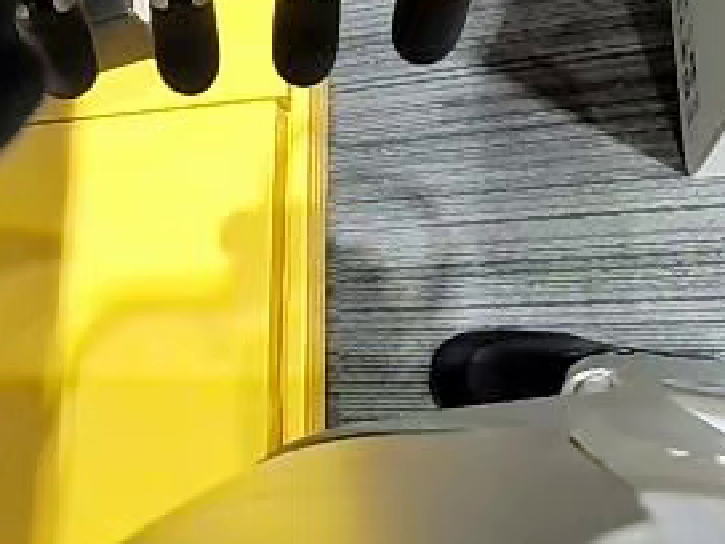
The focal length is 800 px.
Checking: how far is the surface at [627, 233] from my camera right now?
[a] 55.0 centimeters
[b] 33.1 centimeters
a
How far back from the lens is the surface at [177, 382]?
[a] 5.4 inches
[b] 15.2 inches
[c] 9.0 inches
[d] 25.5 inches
b
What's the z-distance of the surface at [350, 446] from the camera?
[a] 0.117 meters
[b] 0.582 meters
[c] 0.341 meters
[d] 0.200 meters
a
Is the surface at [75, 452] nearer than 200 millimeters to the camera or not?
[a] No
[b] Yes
a
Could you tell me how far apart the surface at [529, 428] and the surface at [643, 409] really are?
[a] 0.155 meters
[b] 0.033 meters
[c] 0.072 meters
b
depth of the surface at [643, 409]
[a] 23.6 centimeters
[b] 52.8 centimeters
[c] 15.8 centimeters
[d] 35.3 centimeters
c
